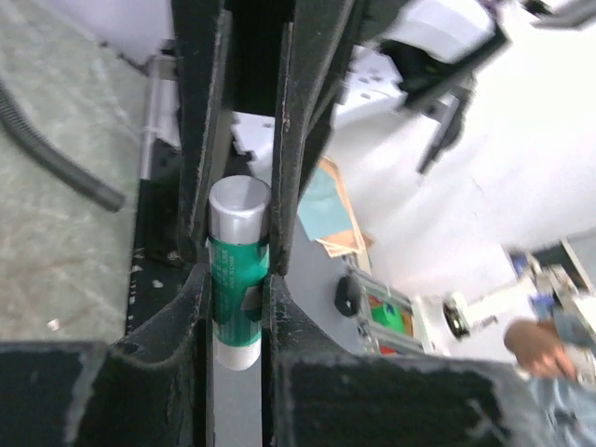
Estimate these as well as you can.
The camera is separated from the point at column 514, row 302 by 1.05 metres.
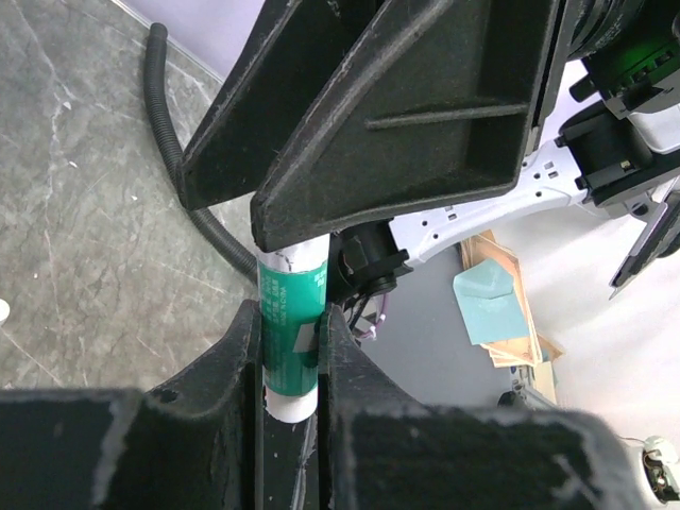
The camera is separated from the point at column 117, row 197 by 0.48 metres.
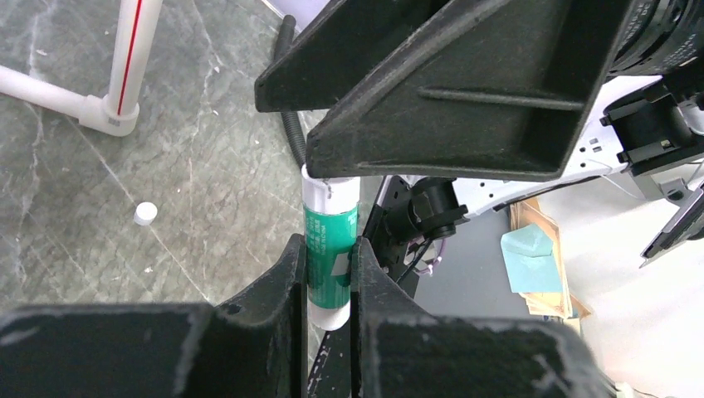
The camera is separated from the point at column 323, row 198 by 0.12 metres.
